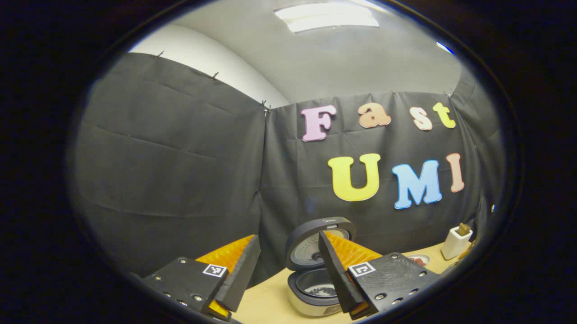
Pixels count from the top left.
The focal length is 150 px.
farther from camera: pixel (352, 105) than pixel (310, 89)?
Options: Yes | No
No

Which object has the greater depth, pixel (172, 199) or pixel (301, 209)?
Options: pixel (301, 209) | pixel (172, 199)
pixel (301, 209)

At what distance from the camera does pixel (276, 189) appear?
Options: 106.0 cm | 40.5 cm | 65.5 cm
106.0 cm

